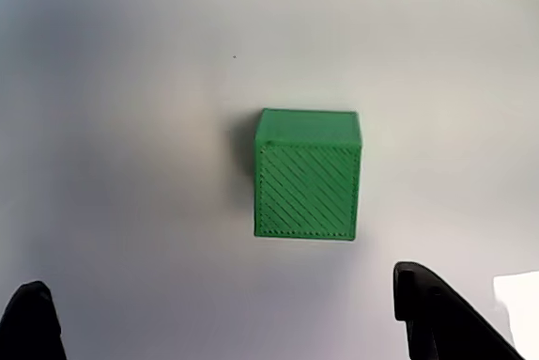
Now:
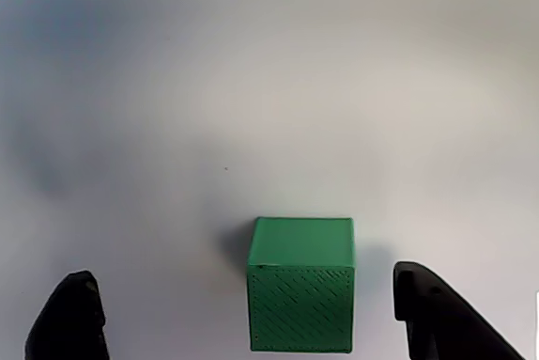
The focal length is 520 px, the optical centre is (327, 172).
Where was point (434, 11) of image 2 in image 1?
out of view
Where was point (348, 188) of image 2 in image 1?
[354, 82]
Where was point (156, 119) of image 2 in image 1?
[169, 14]
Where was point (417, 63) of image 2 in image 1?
out of view
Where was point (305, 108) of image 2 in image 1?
[315, 2]
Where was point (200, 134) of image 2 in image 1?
[211, 27]
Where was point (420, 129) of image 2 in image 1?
[425, 26]
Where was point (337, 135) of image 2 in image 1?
[345, 29]
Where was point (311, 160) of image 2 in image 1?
[319, 52]
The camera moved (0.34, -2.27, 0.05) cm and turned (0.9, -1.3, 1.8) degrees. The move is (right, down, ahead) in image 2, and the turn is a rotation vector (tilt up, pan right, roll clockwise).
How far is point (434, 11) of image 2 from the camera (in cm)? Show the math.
Same point in image 1: out of view, so can't triangulate
Depth by eye ≈ 10.3 cm
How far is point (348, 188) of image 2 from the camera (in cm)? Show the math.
Same point in image 1: (354, 82)
Lens distortion: small
Corrected for the turn = (354, 82) rotated by (-0.9, 1.3, -1.8) degrees = (363, 89)
Parallax in y = 89 − 188 = -99 px
Pixels from centre = 89 − 172 = -83 px
Depth = (focal length × move down − pixels from centre × move ahead) ÷ parallax = (520 × (-2.27) − (-83) × 0.05) ÷ (-99) = (-1180.4 − (-4.15)) ÷ (-99) = -1176.25 ÷ (-99) = 11.9 cm
